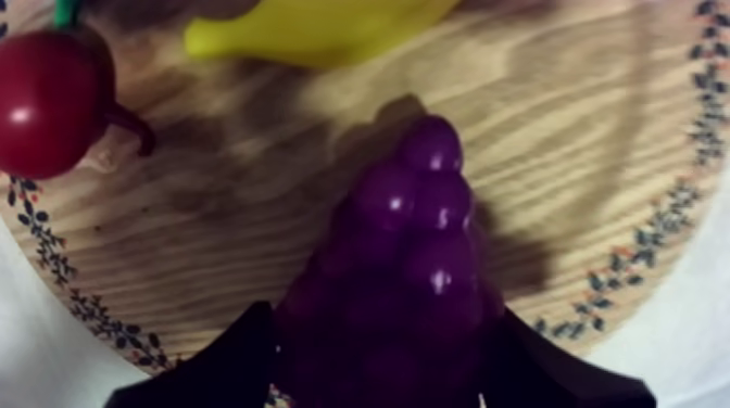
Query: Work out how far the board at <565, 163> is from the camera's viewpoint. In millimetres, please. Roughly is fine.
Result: Approx. 141 millimeters.
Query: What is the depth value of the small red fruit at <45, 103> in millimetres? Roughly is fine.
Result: Approx. 98 millimeters.
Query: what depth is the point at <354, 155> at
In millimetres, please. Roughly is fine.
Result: Approx. 143 millimeters.
